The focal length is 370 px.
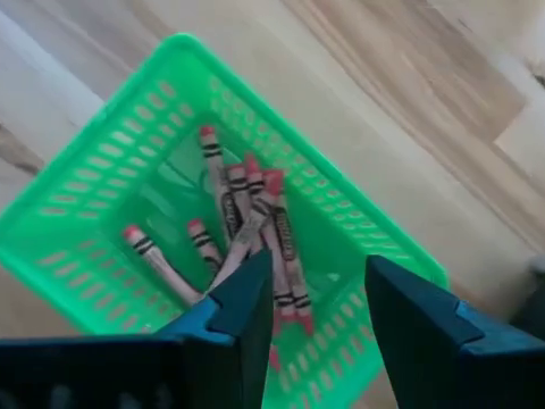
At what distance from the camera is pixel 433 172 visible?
20.6cm

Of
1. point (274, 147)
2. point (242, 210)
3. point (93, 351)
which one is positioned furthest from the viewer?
point (242, 210)

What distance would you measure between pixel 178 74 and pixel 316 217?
3.91 inches

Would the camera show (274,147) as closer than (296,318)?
Yes

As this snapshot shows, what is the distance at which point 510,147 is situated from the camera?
207 millimetres

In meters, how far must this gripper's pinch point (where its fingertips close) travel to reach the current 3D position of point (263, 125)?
0.07

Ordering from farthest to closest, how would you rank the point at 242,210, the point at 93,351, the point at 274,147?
the point at 242,210 → the point at 274,147 → the point at 93,351

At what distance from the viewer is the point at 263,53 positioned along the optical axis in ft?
0.66

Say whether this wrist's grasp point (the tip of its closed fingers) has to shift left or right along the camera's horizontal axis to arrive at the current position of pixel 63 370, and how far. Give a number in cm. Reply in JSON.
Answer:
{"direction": "left", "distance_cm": 3.8}

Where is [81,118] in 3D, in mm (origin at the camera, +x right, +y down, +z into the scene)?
(-101, -45, 200)

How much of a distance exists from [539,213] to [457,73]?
0.317 ft

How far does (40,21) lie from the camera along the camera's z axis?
19.8 centimetres

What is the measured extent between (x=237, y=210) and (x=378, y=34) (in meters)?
0.13

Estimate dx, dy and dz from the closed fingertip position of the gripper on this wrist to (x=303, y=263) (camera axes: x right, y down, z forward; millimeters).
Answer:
(0, 13, 95)

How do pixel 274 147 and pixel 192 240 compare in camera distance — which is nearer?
pixel 274 147

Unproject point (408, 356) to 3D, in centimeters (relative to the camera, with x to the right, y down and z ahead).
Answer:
(2.9, 3.2, 7.6)

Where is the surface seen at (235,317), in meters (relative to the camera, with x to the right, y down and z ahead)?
(-0.007, 0.021, 0.067)

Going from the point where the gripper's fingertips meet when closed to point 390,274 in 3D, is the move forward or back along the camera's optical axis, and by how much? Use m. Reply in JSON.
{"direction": "back", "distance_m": 0.020}

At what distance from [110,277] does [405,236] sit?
0.448 feet

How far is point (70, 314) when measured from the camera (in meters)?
0.14

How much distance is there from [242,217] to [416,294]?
127 mm

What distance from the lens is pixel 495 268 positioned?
208 millimetres

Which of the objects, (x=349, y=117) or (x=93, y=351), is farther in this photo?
(x=349, y=117)

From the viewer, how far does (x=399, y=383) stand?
81mm

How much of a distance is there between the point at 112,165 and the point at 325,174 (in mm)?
96

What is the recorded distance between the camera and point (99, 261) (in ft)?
0.60

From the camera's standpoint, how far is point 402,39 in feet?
0.67
